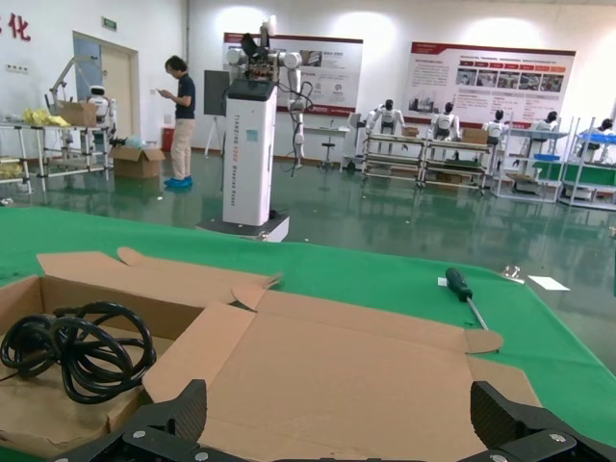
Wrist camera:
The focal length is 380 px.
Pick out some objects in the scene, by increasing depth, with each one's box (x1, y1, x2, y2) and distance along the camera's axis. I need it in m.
- open cardboard box: [0, 248, 538, 461]; 0.339 m
- coiled black cable: [0, 301, 157, 404]; 0.339 m
- green screwdriver: [446, 268, 489, 331]; 0.657 m
- white humanoid robot: [200, 16, 312, 242]; 2.533 m
- white paper sheet: [528, 275, 570, 292]; 2.850 m
- yellow plastic bag: [23, 108, 70, 127]; 3.980 m
- brown cardboard carton: [58, 102, 97, 127]; 4.614 m
- white humanoid robot: [87, 86, 117, 138]; 5.081 m
- brown cardboard carton: [110, 146, 165, 178]; 5.258 m
- metal shelf rack: [558, 117, 616, 211]; 5.463 m
- white humanoid robot: [514, 111, 560, 191]; 5.595 m
- white humanoid robot: [482, 110, 506, 174]; 5.764 m
- brown cardboard carton: [462, 128, 488, 144]; 5.948 m
- metal shelf rack: [492, 119, 574, 203]; 5.991 m
- white humanoid robot: [427, 102, 460, 159]; 6.062 m
- red white wall poster: [404, 42, 576, 127]; 6.079 m
- red white wall poster: [223, 33, 363, 116]; 6.416 m
- white humanoid robot: [367, 99, 405, 154]; 6.419 m
- brown cardboard carton: [402, 126, 419, 138]; 6.464 m

